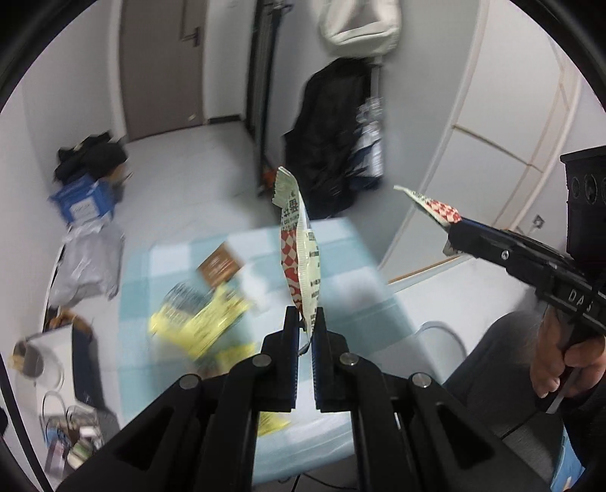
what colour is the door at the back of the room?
greyish brown

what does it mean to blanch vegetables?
boil them briefly, then chill in ice water

Farther one, the red-and-white checked snack wrapper at pixel column 299, row 261 or the brown packet at pixel column 222, row 265? Use a full sentence.
Of the red-and-white checked snack wrapper at pixel column 299, row 261 and the brown packet at pixel column 222, row 265, the one sitting further away is the brown packet.

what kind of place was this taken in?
indoors, in a room

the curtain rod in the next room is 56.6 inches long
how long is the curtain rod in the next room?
56.6 inches

From the camera, how far is the surface at column 105, row 214? Use a full sentence.
The range from the camera to the surface at column 105, row 214 is 89 cm.

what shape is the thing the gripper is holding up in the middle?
it's long and thin, with a pointed top.

Between the red-and-white checked snack wrapper at pixel column 299, row 261 and the white scrap at pixel column 256, row 290, what's the distance? Use a full sentence.
As the crow flies, the red-and-white checked snack wrapper at pixel column 299, row 261 to the white scrap at pixel column 256, row 290 is 24 cm.

